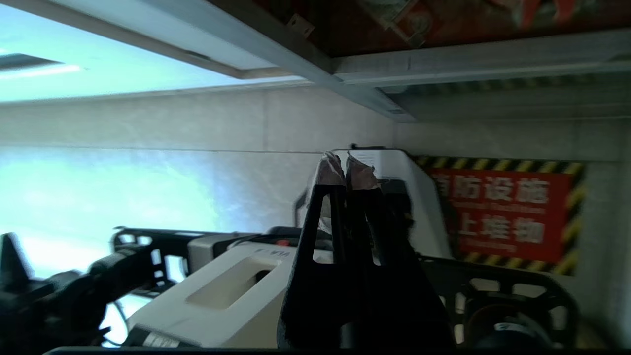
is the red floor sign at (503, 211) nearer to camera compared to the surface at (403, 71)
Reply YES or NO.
NO
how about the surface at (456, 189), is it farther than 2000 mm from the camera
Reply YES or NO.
NO
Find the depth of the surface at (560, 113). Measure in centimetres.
roughly 101.3 cm
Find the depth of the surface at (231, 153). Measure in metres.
roughly 1.643 m
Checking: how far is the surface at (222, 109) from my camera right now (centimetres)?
roughly 161.5 cm
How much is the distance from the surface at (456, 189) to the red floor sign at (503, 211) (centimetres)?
roughly 17.3 cm
